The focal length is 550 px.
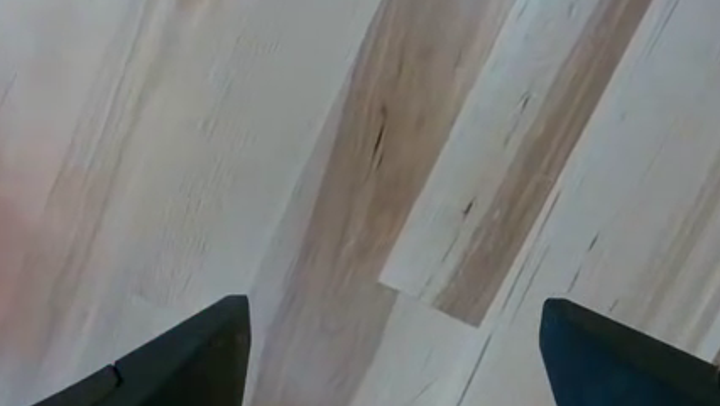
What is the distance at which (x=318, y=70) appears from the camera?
206mm

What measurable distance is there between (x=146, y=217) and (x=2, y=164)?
6.1 centimetres

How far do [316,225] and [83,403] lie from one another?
0.15 meters

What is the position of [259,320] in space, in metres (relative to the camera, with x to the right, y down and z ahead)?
(-0.040, 0.047, 0.216)

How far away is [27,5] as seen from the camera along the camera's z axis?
207 millimetres

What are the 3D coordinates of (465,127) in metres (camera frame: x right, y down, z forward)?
(0.039, -0.028, 0.207)

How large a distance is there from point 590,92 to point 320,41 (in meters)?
0.10

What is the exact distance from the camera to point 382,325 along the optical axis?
21.5cm

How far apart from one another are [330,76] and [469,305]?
4.01 inches

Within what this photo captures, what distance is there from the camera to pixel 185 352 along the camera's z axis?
7.8 centimetres

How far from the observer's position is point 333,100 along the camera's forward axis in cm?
20.7

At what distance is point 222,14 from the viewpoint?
0.20 metres

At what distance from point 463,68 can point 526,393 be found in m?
0.13

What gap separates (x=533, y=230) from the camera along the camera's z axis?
210 millimetres

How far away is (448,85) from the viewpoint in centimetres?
20.6

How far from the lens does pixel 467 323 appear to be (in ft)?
0.70

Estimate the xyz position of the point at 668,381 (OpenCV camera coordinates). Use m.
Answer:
(0.040, 0.023, 0.071)

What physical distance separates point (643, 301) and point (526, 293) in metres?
0.04
